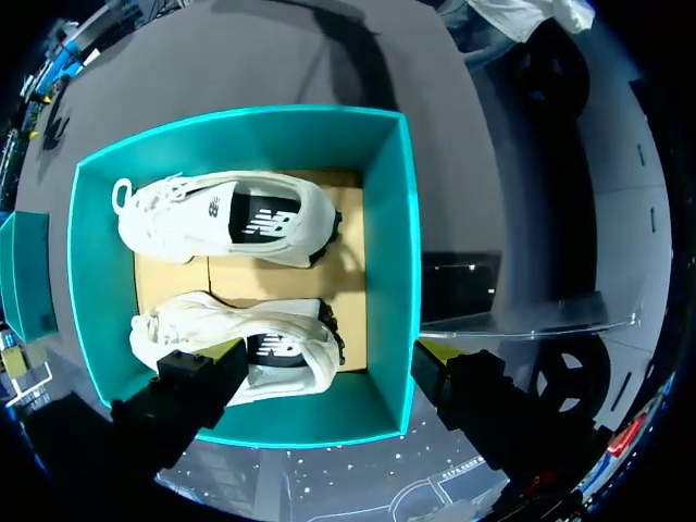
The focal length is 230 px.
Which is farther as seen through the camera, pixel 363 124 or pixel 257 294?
pixel 257 294

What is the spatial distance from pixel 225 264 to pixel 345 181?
0.19m

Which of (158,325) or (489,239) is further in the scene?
(489,239)

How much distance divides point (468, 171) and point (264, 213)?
0.33m

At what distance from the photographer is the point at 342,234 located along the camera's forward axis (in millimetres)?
296

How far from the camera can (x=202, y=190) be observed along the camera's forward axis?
0.587 ft

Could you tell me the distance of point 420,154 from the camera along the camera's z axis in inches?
12.43

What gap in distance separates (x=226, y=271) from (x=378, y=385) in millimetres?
242

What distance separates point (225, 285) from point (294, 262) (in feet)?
0.35

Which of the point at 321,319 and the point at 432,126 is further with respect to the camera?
the point at 432,126

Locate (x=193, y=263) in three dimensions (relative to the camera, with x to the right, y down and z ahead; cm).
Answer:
(-20.1, 0.4, 26.8)

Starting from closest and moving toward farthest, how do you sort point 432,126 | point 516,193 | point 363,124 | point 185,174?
point 363,124 → point 185,174 → point 432,126 → point 516,193

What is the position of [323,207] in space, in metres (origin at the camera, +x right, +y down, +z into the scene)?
(-0.014, -0.043, 0.183)

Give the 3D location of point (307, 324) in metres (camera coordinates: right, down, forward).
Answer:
(-0.033, 0.062, 0.218)

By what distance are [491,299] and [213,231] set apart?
43.0 cm

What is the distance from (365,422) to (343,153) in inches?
11.47

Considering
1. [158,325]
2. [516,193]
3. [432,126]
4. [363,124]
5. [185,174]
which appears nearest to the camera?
[363,124]

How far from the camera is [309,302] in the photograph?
276 mm

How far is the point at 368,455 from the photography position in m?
0.32

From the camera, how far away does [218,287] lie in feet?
0.90

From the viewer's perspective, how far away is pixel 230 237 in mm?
179

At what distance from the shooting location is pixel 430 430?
0.34 meters

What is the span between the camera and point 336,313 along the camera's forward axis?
29.8cm
